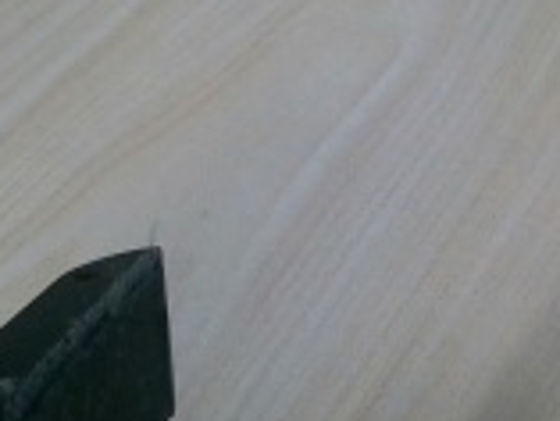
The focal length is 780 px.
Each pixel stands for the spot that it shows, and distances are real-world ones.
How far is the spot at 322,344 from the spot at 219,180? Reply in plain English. The distance from the spot at 322,344 to the spot at 219,180 is 4.4 centimeters.
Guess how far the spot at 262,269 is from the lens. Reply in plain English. In camera coordinates, the spot at 262,269 has a depth of 16.0 centimeters.
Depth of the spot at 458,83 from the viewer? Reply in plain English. The camera is separated from the spot at 458,83 by 17.8 centimeters.
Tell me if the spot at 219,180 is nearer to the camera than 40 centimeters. Yes.
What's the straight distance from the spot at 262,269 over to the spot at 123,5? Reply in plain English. Going straight from the spot at 262,269 to the spot at 123,5 covers 8.0 centimeters.
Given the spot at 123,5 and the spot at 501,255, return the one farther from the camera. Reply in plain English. Of the spot at 123,5 and the spot at 501,255, the one sitting further away is the spot at 123,5.
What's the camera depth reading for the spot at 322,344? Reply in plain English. Along the camera's viewing axis, the spot at 322,344 is 15.1 centimeters out.
